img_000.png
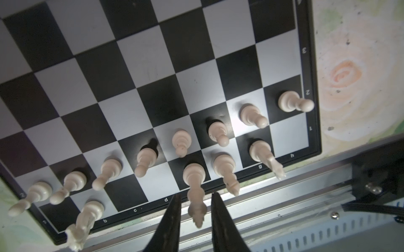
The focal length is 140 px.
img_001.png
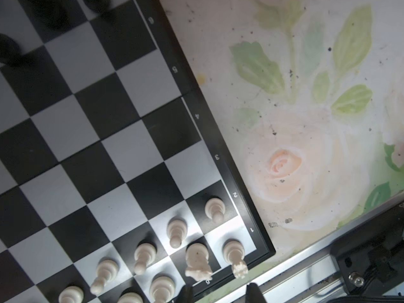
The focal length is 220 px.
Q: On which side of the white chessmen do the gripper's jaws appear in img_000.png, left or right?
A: left
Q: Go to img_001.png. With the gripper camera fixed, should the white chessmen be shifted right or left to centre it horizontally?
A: right
